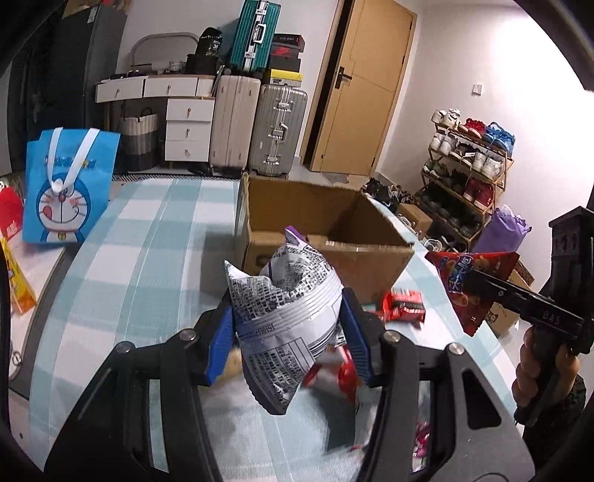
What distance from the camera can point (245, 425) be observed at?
19.3cm

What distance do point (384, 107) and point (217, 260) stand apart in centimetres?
314.2

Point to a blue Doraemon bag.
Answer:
(67, 189)

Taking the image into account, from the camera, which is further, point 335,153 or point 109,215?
point 335,153

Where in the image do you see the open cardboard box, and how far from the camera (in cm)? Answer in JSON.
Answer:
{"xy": [319, 237], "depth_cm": 52.6}

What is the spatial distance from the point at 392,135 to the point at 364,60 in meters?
1.192

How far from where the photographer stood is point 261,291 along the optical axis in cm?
9.9

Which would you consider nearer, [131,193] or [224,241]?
[224,241]

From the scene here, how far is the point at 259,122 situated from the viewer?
1.950 metres

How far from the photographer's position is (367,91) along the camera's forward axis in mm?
2378

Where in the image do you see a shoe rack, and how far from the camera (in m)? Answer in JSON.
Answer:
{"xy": [467, 174], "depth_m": 1.656}

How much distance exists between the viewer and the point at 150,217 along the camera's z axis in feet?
1.546

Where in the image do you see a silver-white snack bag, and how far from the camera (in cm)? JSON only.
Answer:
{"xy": [286, 323], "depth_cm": 9.1}

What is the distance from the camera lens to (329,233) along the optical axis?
527mm

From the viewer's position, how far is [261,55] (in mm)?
1616

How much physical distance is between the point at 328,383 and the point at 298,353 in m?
0.206

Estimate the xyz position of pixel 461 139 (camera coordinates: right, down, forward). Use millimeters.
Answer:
(1661, -903, 1613)

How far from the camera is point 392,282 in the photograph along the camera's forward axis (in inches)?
14.68

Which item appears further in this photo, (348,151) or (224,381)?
(348,151)

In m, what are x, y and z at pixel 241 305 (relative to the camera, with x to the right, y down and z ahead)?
(-0.022, 0.033, 0.099)

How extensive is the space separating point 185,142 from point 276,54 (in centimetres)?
122.4
